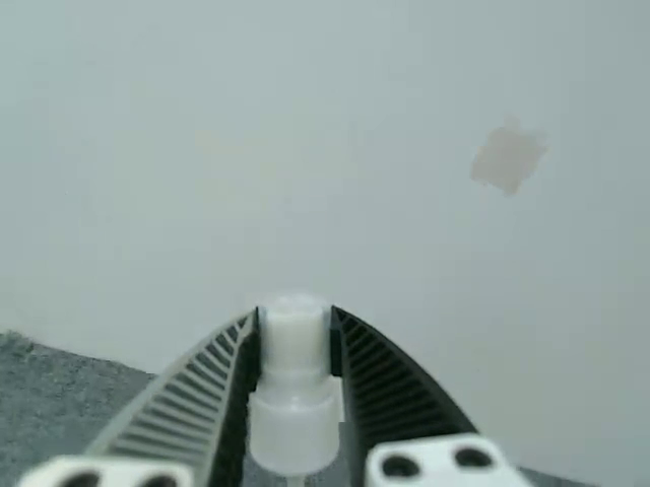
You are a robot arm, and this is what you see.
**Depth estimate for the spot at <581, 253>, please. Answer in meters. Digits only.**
0.44

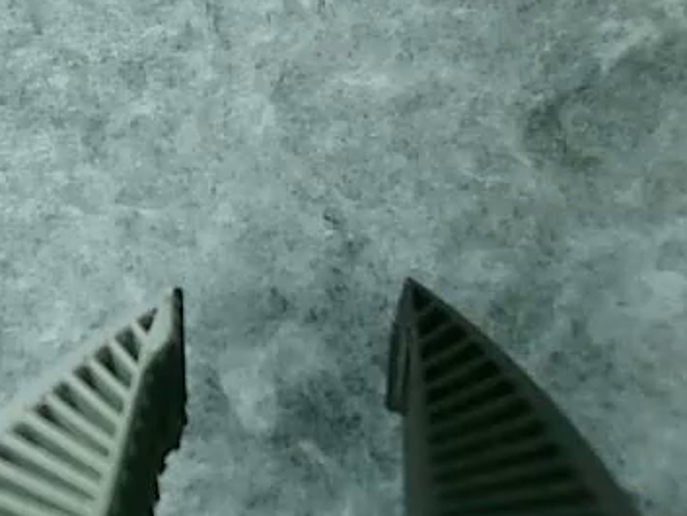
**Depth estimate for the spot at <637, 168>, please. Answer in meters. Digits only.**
0.15

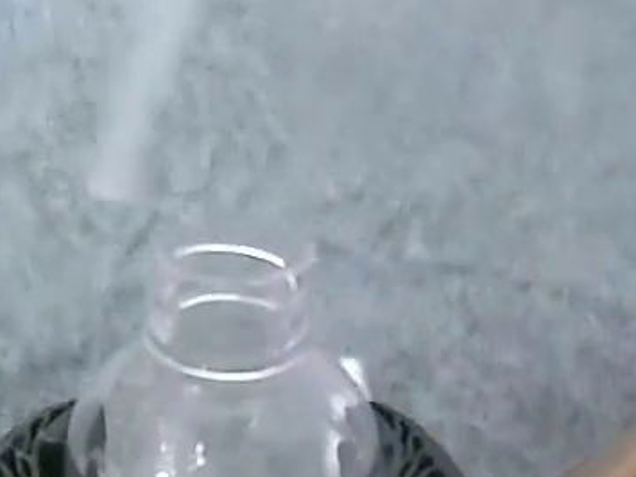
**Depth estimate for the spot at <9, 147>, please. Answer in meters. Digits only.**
0.29

